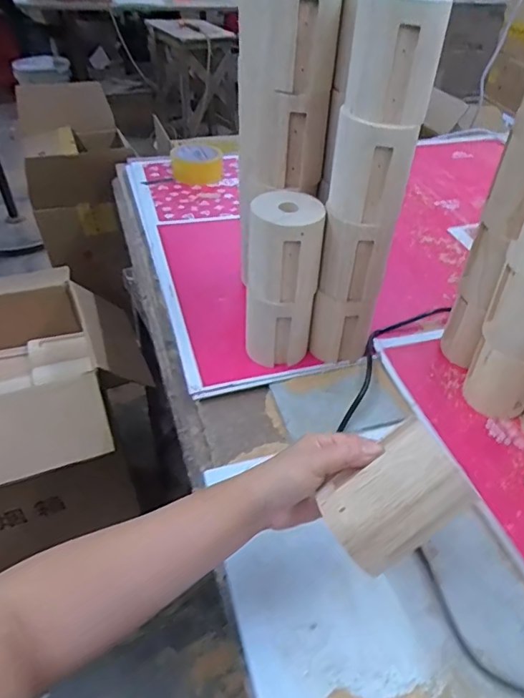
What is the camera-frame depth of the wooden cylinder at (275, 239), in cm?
56.2
